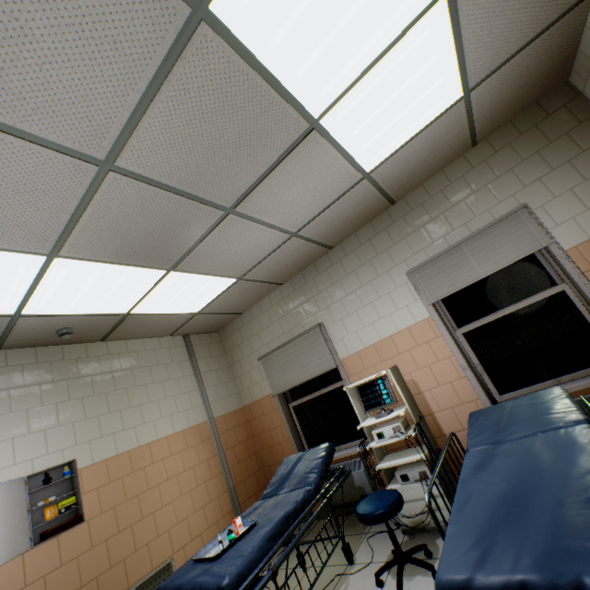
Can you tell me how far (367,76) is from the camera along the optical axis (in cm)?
197

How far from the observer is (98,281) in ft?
9.14

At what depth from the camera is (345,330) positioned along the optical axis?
411 cm

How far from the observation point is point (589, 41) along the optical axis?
238 centimetres

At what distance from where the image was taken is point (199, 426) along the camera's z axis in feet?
14.5

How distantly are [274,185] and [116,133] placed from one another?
1222mm

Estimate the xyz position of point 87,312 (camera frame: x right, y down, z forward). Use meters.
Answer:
(-2.24, 0.18, 3.18)

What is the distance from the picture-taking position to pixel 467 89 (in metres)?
2.47

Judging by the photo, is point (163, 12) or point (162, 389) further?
point (162, 389)

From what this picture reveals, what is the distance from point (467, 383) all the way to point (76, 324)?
14.5 ft

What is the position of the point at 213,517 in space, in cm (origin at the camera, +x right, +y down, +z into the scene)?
(-108, 295, 391)

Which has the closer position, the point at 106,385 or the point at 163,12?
the point at 163,12

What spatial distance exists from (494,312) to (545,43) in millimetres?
2390

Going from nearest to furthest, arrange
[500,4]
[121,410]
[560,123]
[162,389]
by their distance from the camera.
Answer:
[500,4]
[560,123]
[121,410]
[162,389]

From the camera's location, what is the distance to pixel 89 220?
2.12 m

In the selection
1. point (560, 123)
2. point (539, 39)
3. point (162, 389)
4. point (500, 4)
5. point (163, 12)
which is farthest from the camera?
point (162, 389)

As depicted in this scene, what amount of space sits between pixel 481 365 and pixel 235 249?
3021 mm

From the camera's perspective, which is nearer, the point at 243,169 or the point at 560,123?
the point at 243,169

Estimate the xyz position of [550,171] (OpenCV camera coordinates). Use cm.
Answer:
(254, -123, 293)

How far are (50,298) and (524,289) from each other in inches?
186

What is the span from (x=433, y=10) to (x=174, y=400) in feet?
16.0

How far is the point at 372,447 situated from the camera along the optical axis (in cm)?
306

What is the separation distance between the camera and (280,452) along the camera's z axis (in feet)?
15.3
